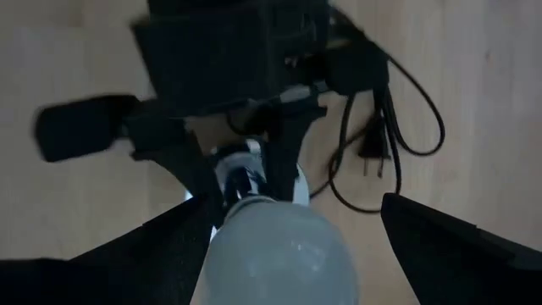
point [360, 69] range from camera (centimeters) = 16.0
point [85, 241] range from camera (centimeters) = 23.2
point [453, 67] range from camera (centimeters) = 30.4
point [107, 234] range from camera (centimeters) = 23.5
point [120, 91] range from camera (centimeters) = 23.1
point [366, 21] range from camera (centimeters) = 28.1
